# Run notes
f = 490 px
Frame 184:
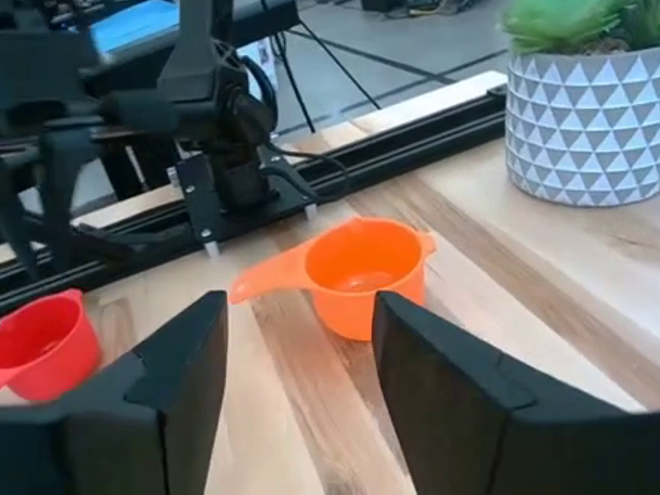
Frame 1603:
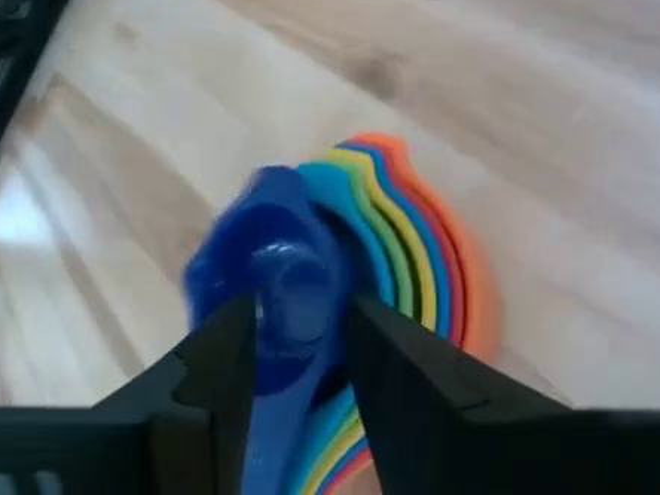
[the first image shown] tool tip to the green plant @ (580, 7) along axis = 286 mm
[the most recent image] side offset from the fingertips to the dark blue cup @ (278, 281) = Left 5 mm
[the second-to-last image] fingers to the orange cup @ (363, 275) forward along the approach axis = 246 mm
